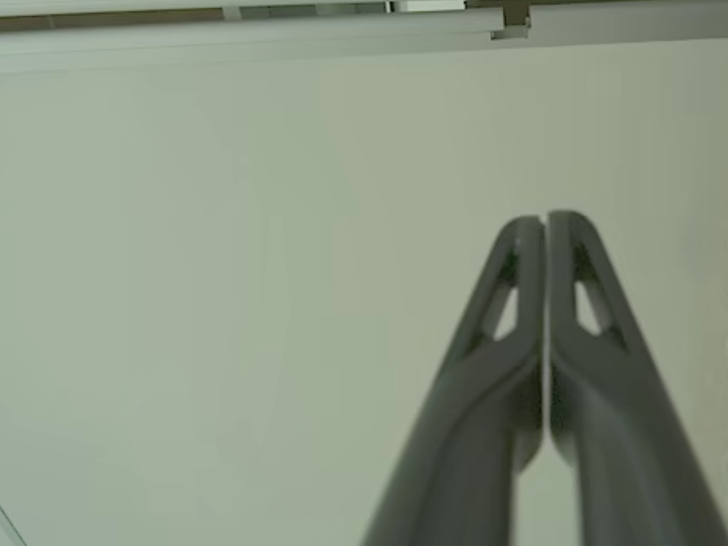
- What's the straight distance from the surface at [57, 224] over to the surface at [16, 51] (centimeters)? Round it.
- Roughly 21 centimeters in a straight line.
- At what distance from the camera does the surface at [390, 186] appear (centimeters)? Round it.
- The depth is 83 centimeters.
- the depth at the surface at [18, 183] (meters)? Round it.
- 0.89 meters, roughly.
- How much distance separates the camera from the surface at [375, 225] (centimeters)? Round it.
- Looks like 87 centimeters.
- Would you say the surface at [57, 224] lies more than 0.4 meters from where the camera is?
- Yes.
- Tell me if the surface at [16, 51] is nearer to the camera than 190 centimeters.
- Yes.
